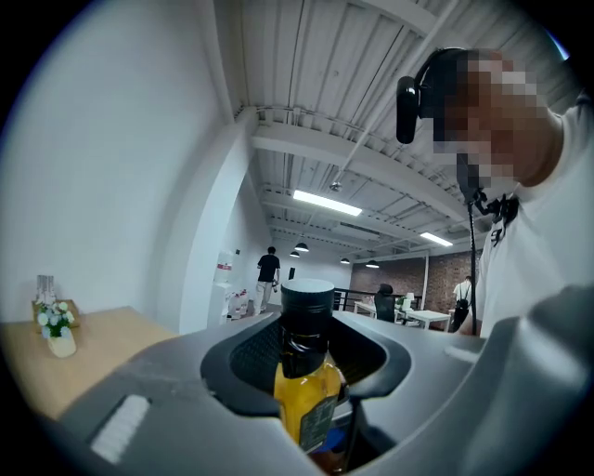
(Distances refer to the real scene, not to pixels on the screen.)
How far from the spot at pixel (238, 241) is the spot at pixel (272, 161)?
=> 1.6 m
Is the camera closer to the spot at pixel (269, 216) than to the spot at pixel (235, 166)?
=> No
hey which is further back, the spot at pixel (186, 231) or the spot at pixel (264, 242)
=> The spot at pixel (264, 242)
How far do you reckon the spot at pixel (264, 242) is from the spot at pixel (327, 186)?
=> 3.0 m
